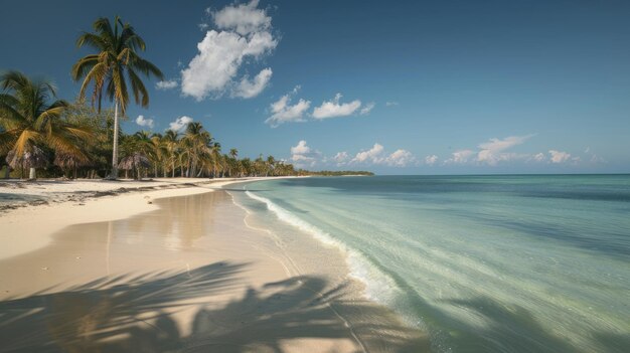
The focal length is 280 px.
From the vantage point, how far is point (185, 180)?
50844 millimetres

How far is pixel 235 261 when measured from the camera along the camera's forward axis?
511 cm

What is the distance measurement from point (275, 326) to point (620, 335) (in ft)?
13.1

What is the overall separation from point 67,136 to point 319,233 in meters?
17.9

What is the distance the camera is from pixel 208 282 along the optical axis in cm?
402

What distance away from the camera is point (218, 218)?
10.7 meters

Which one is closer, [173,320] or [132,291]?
[173,320]

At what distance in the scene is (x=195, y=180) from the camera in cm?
5444

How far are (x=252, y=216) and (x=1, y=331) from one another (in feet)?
29.8

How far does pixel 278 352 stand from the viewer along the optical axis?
96.7 inches

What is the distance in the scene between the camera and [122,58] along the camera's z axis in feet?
74.9

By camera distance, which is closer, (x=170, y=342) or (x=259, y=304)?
(x=170, y=342)

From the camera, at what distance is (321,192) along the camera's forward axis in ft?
108

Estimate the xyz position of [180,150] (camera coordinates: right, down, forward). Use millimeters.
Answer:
(-32480, -6326, 68625)

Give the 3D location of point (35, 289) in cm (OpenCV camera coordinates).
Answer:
(-340, 137, 345)

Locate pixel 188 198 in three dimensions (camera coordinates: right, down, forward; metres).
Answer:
(-8.56, 1.50, 19.23)

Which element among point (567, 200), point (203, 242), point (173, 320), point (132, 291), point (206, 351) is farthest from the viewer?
point (567, 200)

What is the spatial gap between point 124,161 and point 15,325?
42984mm

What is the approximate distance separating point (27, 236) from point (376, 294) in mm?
7375

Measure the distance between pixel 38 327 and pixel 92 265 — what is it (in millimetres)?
2147

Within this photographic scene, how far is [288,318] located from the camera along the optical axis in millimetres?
3051

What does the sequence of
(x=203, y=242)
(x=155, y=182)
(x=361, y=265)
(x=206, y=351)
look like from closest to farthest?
(x=206, y=351), (x=361, y=265), (x=203, y=242), (x=155, y=182)

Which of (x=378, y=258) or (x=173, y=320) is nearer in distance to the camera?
(x=173, y=320)
